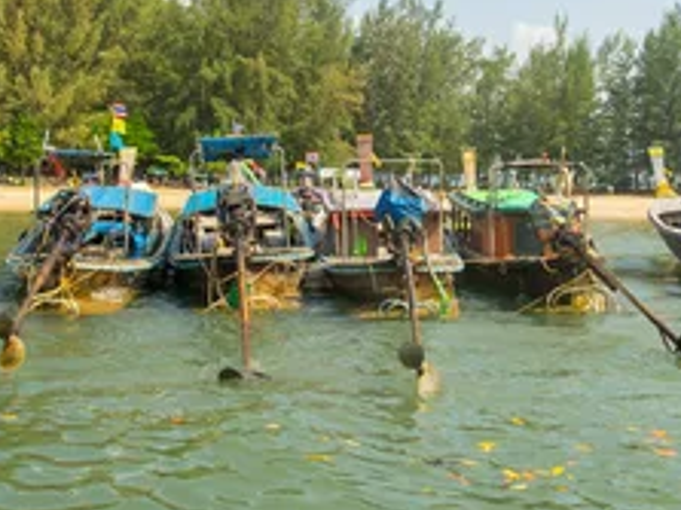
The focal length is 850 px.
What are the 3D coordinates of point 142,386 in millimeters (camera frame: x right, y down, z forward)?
(-2242, 1489, 9968)

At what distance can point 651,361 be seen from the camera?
37.7 feet

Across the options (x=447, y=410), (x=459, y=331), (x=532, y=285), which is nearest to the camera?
(x=447, y=410)

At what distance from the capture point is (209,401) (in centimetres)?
928

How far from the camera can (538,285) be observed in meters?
16.3

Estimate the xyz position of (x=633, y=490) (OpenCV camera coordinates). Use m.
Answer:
(2.34, 1.87, 6.70)

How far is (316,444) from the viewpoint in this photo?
7.89 m

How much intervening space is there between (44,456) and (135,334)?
5784mm

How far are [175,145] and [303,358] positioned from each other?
1803 inches

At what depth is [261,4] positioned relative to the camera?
54.5 metres

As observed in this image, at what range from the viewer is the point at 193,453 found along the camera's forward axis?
24.9 feet

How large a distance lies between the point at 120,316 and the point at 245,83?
40.1m

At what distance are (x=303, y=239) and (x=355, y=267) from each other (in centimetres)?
224

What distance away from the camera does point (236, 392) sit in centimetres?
969

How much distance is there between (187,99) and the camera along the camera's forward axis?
5510 centimetres

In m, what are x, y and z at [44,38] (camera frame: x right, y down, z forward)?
(-17.79, -13.19, 52.34)

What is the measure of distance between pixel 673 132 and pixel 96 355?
5595 centimetres

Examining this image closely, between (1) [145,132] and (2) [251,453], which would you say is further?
(1) [145,132]

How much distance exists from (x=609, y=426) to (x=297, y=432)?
3.11 m

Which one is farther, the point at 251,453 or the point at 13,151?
the point at 13,151

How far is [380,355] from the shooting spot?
38.6ft

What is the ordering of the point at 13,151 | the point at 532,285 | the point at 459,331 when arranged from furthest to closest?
the point at 13,151
the point at 532,285
the point at 459,331

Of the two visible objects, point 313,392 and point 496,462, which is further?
point 313,392
